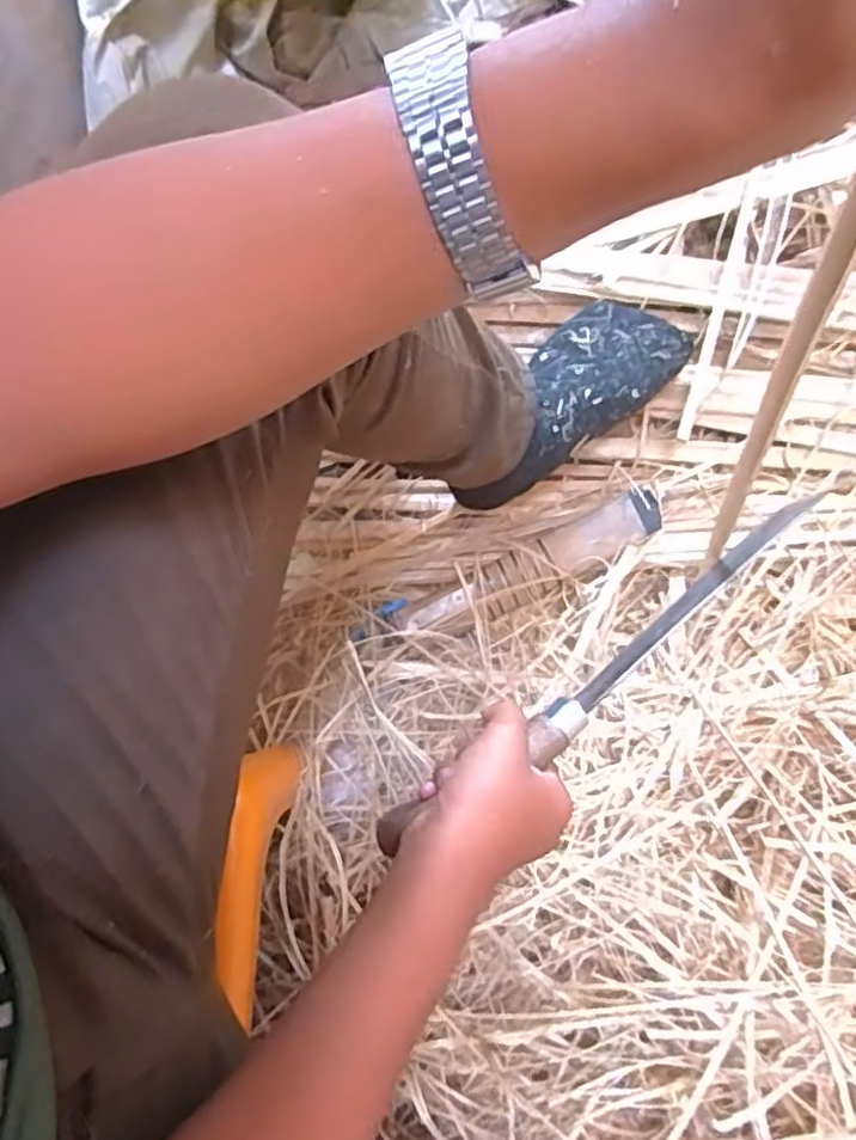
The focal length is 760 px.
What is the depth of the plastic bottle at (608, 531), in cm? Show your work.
Edges: (551, 563), (660, 505)
True span ≈ 11.1 cm
Span in the image = √((660 - 551)² + (563 - 505)²) = 123 px
Depth = focal length · true span / span in the image = 760 · 11.1 / 123 = 68.6 cm
